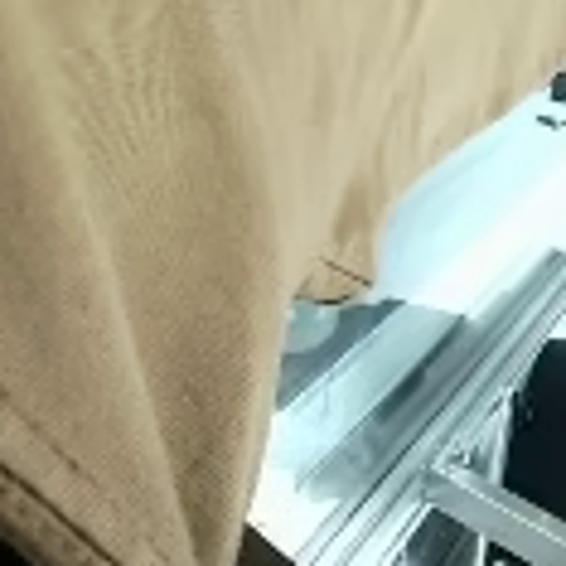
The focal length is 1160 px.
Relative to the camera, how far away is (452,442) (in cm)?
57.2

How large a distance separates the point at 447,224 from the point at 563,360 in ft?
0.583

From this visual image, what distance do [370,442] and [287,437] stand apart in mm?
102

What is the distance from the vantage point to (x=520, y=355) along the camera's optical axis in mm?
676

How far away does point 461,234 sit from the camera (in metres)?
0.577

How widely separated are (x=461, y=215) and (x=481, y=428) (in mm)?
116

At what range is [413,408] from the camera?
554mm

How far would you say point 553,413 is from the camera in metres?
0.673

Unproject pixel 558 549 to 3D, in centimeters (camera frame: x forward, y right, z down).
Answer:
(49.4, 11.7, 11.3)

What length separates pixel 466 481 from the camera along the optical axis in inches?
21.25

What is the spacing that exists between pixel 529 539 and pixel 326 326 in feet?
0.470

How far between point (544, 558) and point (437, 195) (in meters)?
0.169

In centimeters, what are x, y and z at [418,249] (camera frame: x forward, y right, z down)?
(52.4, 6.0, -1.5)

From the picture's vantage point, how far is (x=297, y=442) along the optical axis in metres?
0.416

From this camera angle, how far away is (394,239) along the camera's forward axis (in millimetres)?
496

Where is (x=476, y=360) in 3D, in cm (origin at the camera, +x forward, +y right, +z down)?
(64.1, 10.5, 4.3)

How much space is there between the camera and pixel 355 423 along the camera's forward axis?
475 mm
